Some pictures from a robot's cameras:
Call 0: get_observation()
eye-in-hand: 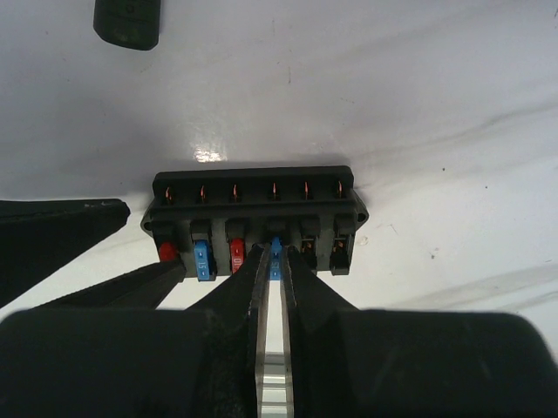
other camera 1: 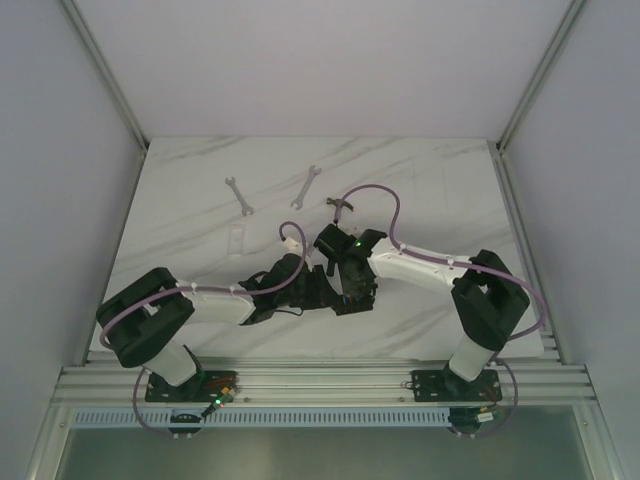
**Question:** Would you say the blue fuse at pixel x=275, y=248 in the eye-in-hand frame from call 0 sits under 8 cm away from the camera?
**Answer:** no

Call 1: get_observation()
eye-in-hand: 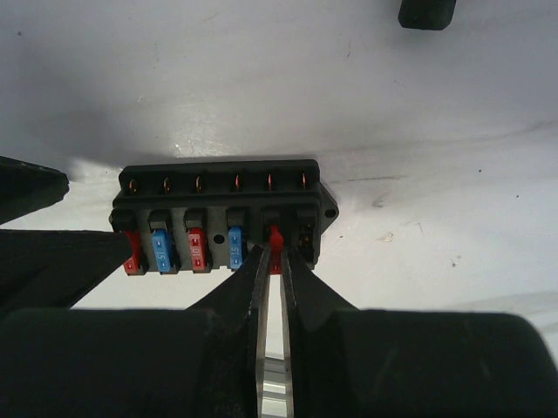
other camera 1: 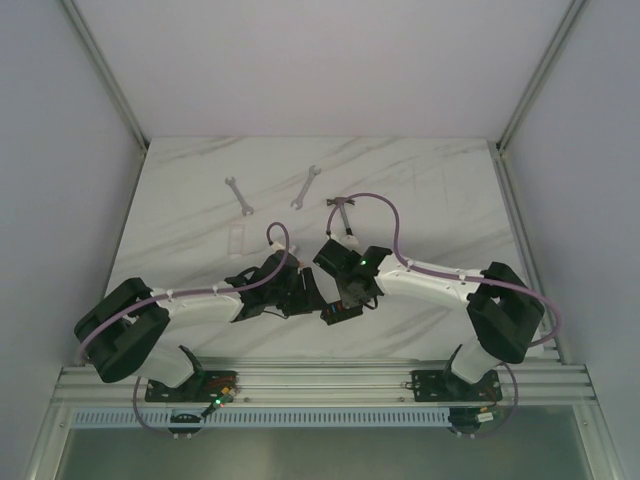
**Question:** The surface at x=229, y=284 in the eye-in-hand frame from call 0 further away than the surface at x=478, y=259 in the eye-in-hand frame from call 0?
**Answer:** no

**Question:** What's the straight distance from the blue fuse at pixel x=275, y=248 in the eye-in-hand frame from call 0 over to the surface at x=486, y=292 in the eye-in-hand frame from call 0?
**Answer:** Roughly 16.9 cm.

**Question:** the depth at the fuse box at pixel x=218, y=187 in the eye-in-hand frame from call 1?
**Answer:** Roughly 15.5 cm.

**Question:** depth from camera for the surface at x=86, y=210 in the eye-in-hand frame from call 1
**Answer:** It's 17.6 cm away.

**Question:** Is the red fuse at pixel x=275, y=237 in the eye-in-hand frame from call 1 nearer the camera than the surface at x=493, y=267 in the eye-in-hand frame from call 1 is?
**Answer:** yes

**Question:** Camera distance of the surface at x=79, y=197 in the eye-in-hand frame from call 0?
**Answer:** Around 16.8 cm.

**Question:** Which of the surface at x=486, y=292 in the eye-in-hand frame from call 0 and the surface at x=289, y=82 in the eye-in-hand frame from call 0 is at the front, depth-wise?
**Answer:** Looks like the surface at x=289, y=82 in the eye-in-hand frame from call 0.

